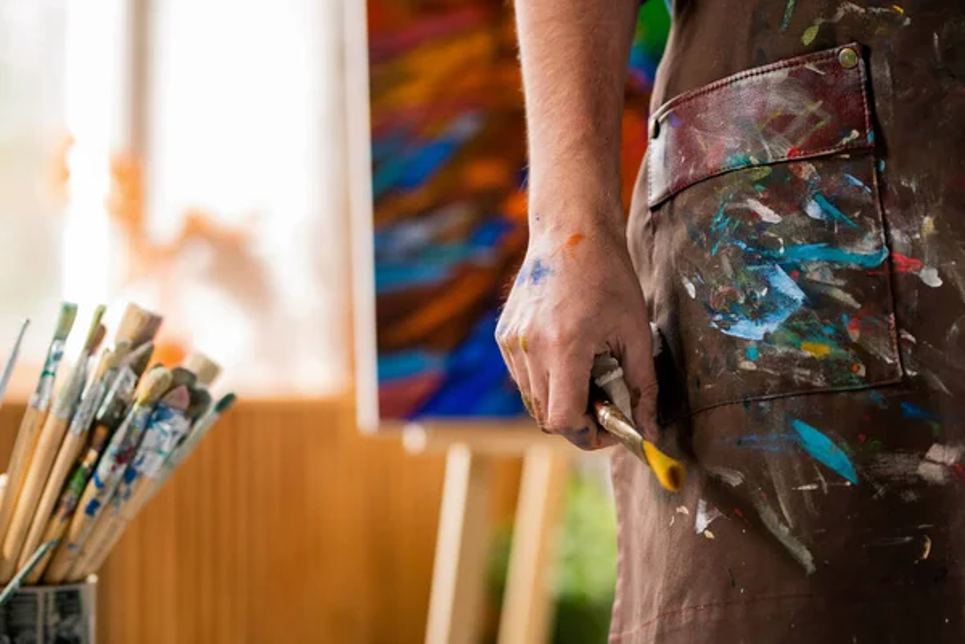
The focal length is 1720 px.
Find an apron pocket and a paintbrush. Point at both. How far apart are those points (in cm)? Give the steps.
Apron pocket: at (769, 239), depth ~ 95.7 cm
Paintbrush: at (97, 445), depth ~ 120.3 cm
Gap across the image ~ 44.9 cm
Depth gap = 120.3 - 95.7 = 24.6 cm
Distance = sqrt(gap across the image**2 + depth gap**2) = sqrt(44.9**2 + 24.6**2) = 51.2 cm
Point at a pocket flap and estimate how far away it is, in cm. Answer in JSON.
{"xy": [759, 119], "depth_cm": 96.4}
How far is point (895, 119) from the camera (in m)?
0.932
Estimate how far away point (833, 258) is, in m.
0.937
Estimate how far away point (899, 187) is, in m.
0.929
